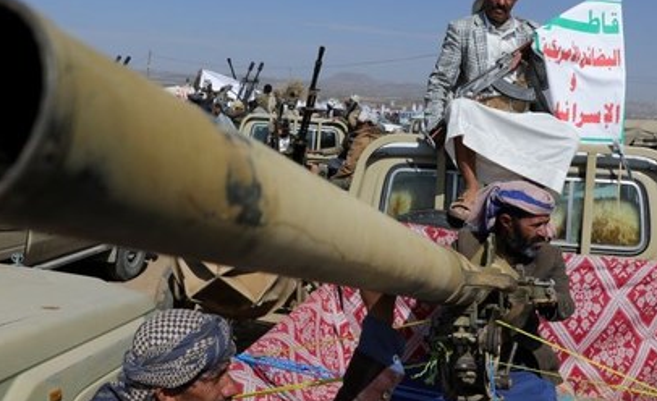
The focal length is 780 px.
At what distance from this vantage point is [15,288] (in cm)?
370

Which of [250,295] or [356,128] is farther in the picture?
[356,128]

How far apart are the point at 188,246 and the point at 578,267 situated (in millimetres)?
4366

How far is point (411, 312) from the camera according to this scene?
4823 millimetres

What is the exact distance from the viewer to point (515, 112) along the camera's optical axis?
16.2 ft

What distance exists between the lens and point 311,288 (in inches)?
259

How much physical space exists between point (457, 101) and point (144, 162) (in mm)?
4211

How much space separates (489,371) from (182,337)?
0.90 meters

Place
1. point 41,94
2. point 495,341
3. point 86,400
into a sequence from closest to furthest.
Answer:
point 41,94 < point 495,341 < point 86,400

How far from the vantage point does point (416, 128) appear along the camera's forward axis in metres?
15.5

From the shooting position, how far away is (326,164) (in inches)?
524

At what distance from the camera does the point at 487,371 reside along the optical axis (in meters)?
2.32

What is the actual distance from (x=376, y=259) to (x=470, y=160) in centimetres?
382

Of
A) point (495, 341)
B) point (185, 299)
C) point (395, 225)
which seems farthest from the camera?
point (185, 299)

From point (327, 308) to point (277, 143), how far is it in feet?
23.1

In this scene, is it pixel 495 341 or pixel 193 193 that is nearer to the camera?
pixel 193 193

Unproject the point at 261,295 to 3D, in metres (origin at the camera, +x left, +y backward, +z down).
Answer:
(0.47, -5.41, 0.66)

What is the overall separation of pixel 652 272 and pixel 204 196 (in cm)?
450

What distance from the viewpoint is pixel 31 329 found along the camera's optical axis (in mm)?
3052

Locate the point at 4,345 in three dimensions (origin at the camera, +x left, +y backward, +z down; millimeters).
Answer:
(1190, -2833, 531)

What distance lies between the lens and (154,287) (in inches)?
369

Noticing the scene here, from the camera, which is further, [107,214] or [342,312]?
[342,312]

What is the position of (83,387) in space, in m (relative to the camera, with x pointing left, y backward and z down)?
(1.02, -3.22, 0.78)
